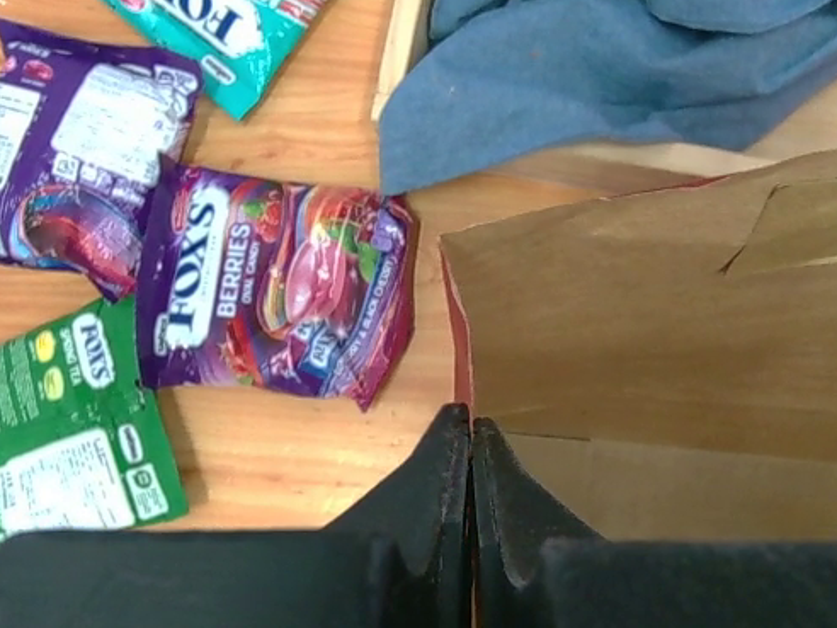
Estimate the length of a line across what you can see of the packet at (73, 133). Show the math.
Actual size ≈ 13.6 cm
Edges: (33, 266), (100, 44)
Size in pixels = √((100 − 33)² + (266 − 44)²) = 232 px
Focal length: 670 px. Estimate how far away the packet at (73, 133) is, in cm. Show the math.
Depth = focal length × actual size / size in pixels = 670 × 13.6 / 232 = 39.3 cm
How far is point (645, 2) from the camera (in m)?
0.345
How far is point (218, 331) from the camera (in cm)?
36.9
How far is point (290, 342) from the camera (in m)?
0.369
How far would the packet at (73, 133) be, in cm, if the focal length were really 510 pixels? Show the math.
Depth = focal length × actual size / size in pixels = 510 × 13.6 / 232 = 29.9 cm
